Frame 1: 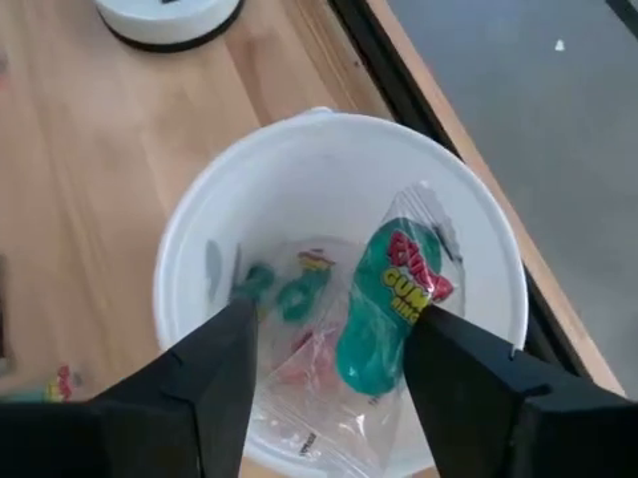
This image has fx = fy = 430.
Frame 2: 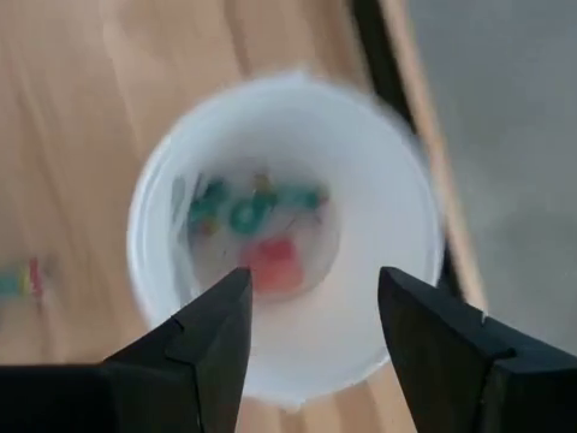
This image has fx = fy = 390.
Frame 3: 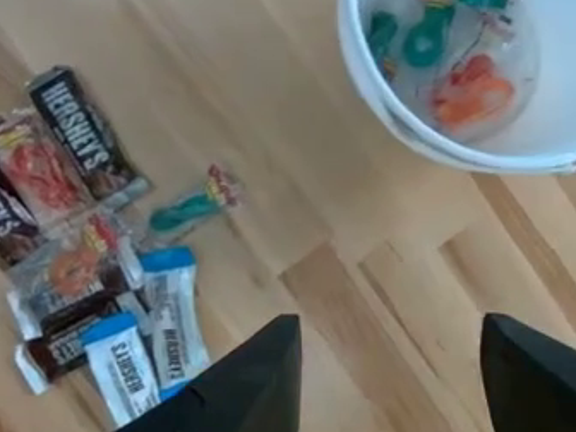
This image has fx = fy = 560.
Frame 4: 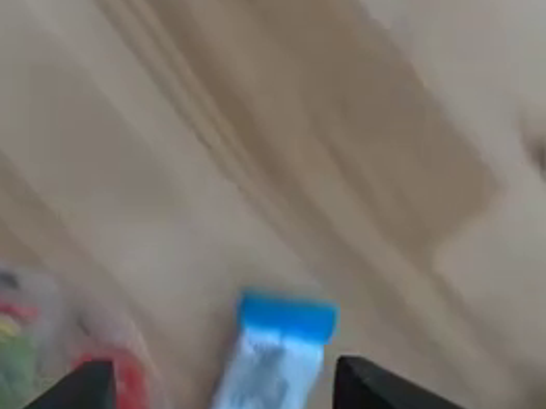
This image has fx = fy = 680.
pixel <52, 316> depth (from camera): 0.217 metres.
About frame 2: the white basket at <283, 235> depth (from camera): 0.285 metres.
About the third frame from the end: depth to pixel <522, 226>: 1.299 metres.
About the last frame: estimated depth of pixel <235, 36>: 0.211 metres.
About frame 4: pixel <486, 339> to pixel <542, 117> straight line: 0.077 metres.
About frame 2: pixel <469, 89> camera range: 1.278 metres.
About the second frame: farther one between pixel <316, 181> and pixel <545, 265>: Pixel <545, 265>.
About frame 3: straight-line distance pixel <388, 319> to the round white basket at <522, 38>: 0.189 metres.
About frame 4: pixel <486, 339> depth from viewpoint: 0.248 metres.
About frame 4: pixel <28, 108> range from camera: 0.203 metres.
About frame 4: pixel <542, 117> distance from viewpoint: 0.235 metres.
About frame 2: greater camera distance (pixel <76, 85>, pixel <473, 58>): Pixel <473, 58>.
